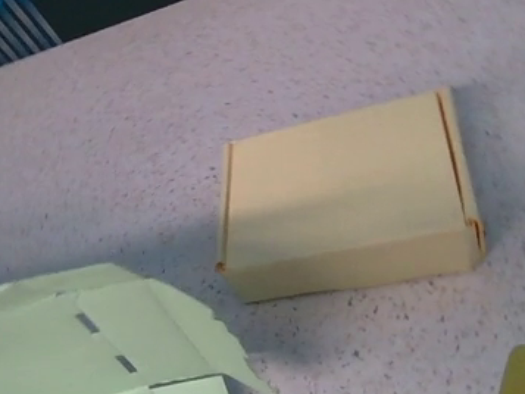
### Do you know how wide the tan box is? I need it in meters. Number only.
0.151

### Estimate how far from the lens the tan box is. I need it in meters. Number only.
0.338

